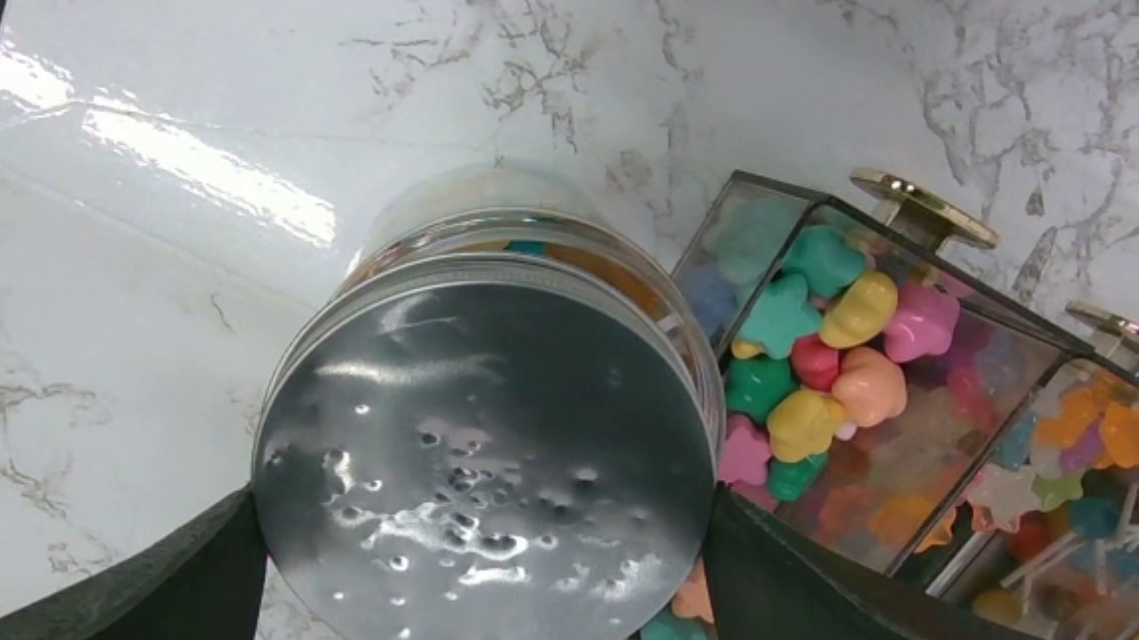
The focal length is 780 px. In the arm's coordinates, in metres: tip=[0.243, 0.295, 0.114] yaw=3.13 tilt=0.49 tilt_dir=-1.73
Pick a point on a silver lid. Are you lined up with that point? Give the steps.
Silver lid: at (481, 461)
Going straight down, the gripper lands at: (487, 517)
Offset right in the picture ≈ -0.001 m
Offset up in the picture ≈ 0.017 m
Picture right, in the arm's axes = (cos(yaw), sin(yaw)) = (cos(3.13), sin(3.13)) = (-1.000, 0.012)
Picture up, in the arm's axes = (-sin(yaw), cos(yaw)) = (-0.012, -1.000)
Move = offset right × picture right + offset up × picture up = -0.001 × (-1.000, 0.012) + 0.017 × (-0.012, -1.000) = (0.001, -0.017) m
Goal = tip + move = (0.243, 0.295) + (0.001, -0.017) = (0.244, 0.278) m
Length of the move = √(0.001² + (-0.017)²) = 0.017 m
Lined up (within 0.02 m)? 0.017 < 0.02, so yes
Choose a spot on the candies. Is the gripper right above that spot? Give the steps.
Candies: at (814, 355)
Going straight down, the gripper lands at: (487, 517)
Offset right in the picture ≈ 0.102 m
Offset up in the picture ≈ 0.003 m
Picture right, in the arm's axes = (cos(yaw), sin(yaw)) = (cos(3.13), sin(3.13)) = (-1.000, 0.012)
Picture up, in the arm's axes = (-sin(yaw), cos(yaw)) = (-0.012, -1.000)
Move = offset right × picture right + offset up × picture up = 0.102 × (-1.000, 0.012) + 0.003 × (-0.012, -1.000) = (-0.102, -0.002) m
Goal = tip + move = (0.243, 0.295) + (-0.102, -0.002) = (0.141, 0.293) m
Length of the move = √((-0.102)² + (-0.002)²) = 0.102 m
Lined up (within 0.02 m)? 0.102 ≥ 0.02, so no
